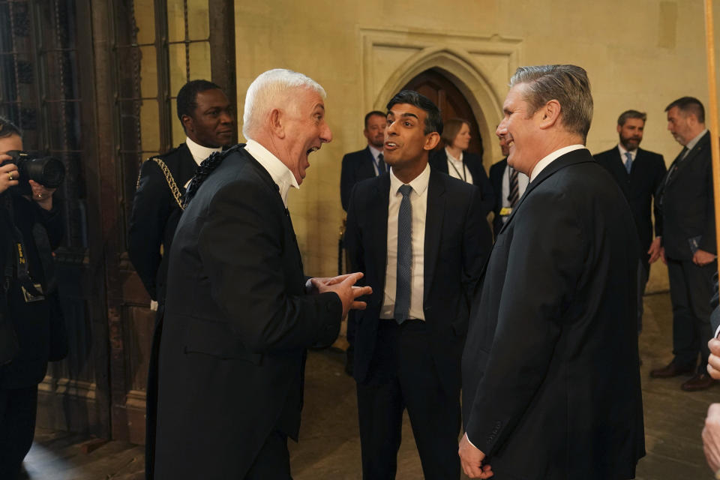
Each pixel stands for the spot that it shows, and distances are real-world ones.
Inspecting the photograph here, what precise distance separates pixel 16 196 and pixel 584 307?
99.4 inches

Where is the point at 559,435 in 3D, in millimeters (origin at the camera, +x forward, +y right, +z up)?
(1720, 476, -465)

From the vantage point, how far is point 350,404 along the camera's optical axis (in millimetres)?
4496

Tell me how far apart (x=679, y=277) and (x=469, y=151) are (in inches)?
109

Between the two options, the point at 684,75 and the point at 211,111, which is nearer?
the point at 211,111

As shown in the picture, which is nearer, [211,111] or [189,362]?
[189,362]

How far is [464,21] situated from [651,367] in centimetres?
342

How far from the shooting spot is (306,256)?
592cm

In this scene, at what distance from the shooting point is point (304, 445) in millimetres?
3857

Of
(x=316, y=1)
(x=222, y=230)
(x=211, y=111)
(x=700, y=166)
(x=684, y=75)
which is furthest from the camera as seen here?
(x=684, y=75)

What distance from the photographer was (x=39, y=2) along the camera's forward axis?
380 centimetres

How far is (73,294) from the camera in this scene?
396 cm

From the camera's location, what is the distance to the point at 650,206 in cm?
569

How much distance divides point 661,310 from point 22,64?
602 centimetres

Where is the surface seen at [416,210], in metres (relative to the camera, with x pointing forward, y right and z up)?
(2.78, 0.22, 0.11)

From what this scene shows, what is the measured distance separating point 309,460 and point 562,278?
7.75 ft

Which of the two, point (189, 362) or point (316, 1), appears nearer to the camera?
point (189, 362)

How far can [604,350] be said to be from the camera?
1.74 m

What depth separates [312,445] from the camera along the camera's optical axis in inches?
152

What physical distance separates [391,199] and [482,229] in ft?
1.22

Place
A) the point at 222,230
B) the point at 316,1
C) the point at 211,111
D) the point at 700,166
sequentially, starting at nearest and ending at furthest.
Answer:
1. the point at 222,230
2. the point at 211,111
3. the point at 700,166
4. the point at 316,1

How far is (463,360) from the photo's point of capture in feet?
6.41

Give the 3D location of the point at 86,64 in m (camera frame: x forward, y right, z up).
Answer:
(3.69, -1.40, 0.90)
